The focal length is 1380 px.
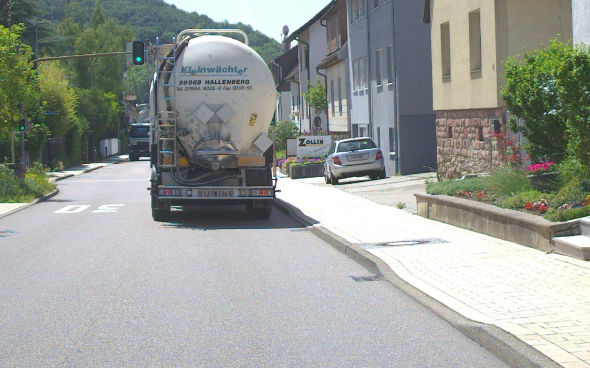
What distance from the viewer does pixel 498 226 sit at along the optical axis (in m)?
19.2

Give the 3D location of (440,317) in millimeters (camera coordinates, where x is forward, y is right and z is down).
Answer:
(12050, 1265, 1154)

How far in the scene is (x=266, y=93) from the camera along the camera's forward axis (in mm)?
26761

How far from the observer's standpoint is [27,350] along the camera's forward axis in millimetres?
10119

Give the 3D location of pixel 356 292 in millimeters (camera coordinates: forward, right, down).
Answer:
(14205, 635, 1106)

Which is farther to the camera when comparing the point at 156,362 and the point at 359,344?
the point at 359,344

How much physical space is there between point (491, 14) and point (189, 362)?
2346 cm

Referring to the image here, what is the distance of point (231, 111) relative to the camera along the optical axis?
26445 millimetres

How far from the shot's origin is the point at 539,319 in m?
10.9

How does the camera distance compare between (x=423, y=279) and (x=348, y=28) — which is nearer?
(x=423, y=279)

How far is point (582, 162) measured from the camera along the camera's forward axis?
19.1m

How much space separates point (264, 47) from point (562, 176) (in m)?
9.40

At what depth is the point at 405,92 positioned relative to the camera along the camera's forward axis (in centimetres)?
4430

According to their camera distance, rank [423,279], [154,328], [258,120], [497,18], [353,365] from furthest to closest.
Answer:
[497,18]
[258,120]
[423,279]
[154,328]
[353,365]

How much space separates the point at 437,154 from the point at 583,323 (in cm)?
3421

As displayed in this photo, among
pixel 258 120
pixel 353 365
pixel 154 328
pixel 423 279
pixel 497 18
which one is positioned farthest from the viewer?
pixel 497 18

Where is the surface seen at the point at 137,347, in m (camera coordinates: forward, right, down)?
(10.44, -1.19, 1.22)

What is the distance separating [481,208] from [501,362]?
1097 centimetres

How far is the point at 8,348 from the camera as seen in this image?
10.3 m

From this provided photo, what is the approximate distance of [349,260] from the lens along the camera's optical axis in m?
18.2

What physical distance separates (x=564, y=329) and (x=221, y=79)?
1713cm

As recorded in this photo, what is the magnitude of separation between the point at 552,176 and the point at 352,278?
4.77 m

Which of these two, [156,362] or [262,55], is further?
[262,55]
